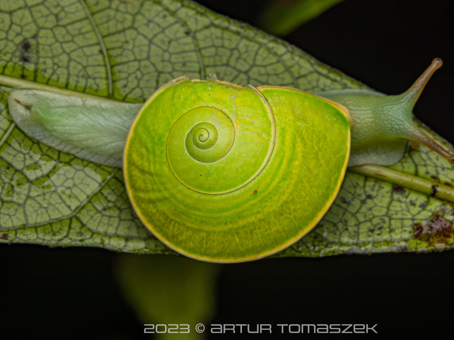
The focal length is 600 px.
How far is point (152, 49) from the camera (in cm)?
9.2
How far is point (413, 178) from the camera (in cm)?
9.0
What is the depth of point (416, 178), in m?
0.090
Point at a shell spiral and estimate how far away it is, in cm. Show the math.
Position in the image: (233, 166)
Edge pixels: (125, 178), (347, 156)
Size in the image = √((347 − 125)² + (178 − 156)²) = 223 px
True size ≈ 3.0 cm
Distance from the camera = focal length × true size ÷ size in the image = 600 × 3.0 ÷ 223 = 8.1 cm
